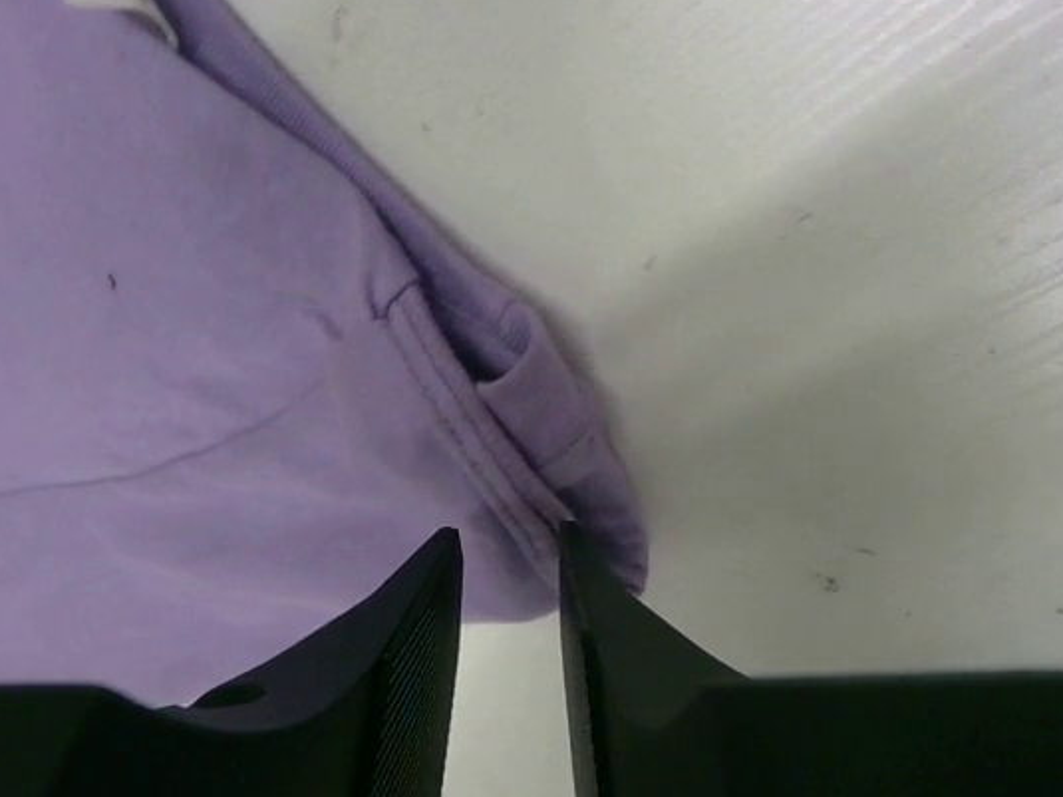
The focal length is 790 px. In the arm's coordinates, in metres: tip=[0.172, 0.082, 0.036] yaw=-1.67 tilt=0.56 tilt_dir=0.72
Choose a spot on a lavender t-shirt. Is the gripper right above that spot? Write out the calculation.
Lavender t-shirt: at (134, 313)
Going straight down, the gripper lands at: (529, 515)
Error right in the image ≈ -0.103 m
Error up in the image ≈ 0.028 m
Image right, in the arm's axes = (cos(yaw), sin(yaw)) = (cos(-1.67), sin(-1.67)) = (-0.099, -0.995)
Image up, in the arm's axes = (-sin(yaw), cos(yaw)) = (0.995, -0.099)
Move = error right * image right + error up * image up = -0.103 * (-0.099, -0.995) + 0.028 * (0.995, -0.099) = (0.038, 0.100) m
Goal = tip + move = (0.172, 0.082) + (0.038, 0.100) = (0.210, 0.182) m
Distance to move = sqrt(0.038^2 + 0.100^2) = 0.107 m
Lined up (within 0.02 m)? 0.107 >= 0.02, so no
